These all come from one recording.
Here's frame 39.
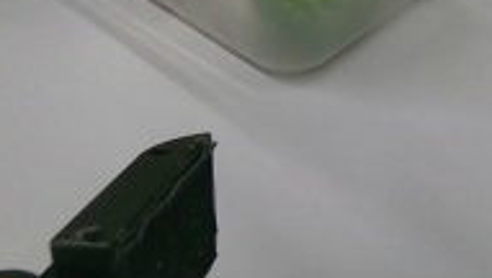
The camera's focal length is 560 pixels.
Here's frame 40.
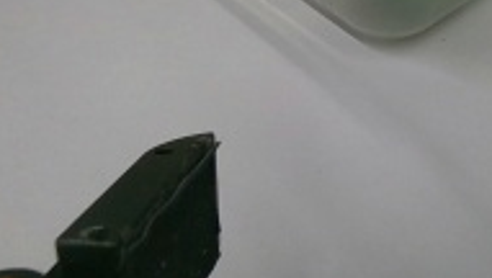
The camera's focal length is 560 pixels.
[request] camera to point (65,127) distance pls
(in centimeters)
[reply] 19.7 centimetres
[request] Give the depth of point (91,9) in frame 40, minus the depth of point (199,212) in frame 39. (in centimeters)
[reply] 14.7 centimetres
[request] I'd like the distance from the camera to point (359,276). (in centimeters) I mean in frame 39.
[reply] 17.3 centimetres
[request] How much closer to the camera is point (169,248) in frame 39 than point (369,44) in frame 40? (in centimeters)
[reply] 13.7 centimetres
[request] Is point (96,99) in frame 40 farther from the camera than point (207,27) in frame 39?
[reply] No
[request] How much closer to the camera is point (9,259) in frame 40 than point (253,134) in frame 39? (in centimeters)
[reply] 4.9 centimetres
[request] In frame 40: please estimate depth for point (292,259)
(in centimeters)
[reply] 16.1 centimetres
